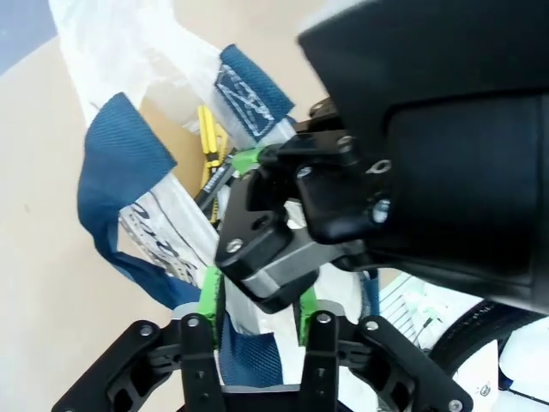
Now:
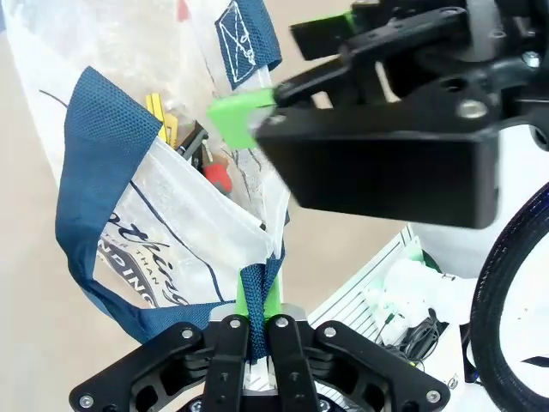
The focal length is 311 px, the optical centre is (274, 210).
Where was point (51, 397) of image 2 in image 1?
hidden
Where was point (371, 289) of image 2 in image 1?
[411, 293]
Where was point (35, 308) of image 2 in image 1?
[83, 299]
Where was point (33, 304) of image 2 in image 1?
[81, 295]
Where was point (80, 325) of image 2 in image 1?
[126, 316]
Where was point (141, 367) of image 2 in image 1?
on the gripper
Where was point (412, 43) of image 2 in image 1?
on the gripper
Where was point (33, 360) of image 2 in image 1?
[77, 348]
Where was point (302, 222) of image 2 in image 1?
hidden
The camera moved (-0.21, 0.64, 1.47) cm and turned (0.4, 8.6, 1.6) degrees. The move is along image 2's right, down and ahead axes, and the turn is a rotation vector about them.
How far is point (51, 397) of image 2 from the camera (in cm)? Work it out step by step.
In image 1: hidden, so can't triangulate
Depth by eye: about 30.7 cm
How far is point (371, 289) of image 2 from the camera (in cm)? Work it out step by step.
In image 1: (411, 293)
Lens distortion: too large to triangulate
Depth by eye: about 74.6 cm
